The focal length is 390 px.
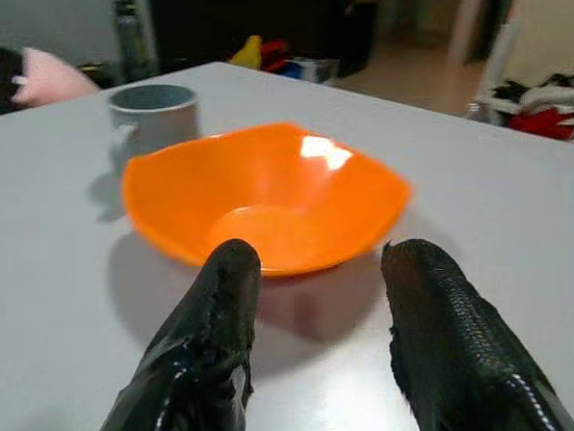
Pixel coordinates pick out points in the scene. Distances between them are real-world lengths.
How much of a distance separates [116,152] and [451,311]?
297 mm

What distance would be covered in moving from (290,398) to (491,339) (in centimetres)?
15.9

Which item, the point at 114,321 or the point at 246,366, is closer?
the point at 246,366

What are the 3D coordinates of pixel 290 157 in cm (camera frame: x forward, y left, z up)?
(33.6, -0.3, 4.9)

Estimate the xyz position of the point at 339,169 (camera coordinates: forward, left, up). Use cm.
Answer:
(31.8, -4.3, 3.7)

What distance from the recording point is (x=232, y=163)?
0.328 m

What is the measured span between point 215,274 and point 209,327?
0.046 feet

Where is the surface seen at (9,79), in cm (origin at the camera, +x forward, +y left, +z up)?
(78.4, 55.1, 26.9)

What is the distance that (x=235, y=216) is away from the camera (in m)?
0.318

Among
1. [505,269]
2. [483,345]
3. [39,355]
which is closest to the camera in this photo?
[483,345]

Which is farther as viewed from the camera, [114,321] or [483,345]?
[114,321]

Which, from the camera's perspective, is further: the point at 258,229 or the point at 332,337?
the point at 258,229

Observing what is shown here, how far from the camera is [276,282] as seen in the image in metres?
0.264

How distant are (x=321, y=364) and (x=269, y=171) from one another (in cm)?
17.3

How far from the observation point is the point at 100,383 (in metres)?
0.203

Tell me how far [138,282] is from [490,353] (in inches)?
9.59

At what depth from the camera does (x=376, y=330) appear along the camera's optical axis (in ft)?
0.769

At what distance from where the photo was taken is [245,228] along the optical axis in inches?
12.07

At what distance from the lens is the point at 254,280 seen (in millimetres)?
93

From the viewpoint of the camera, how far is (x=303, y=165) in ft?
1.091

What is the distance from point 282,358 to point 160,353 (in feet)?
0.548

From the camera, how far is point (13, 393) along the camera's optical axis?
0.198 meters

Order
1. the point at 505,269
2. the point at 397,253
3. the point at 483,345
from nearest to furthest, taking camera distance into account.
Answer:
the point at 483,345
the point at 397,253
the point at 505,269
